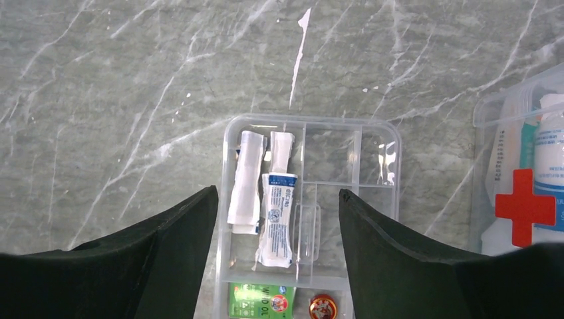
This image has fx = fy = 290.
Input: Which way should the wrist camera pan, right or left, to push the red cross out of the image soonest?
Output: left
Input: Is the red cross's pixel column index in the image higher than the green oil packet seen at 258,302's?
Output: yes
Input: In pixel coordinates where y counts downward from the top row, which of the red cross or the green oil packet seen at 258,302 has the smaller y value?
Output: the red cross
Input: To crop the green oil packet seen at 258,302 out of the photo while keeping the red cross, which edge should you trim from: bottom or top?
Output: bottom
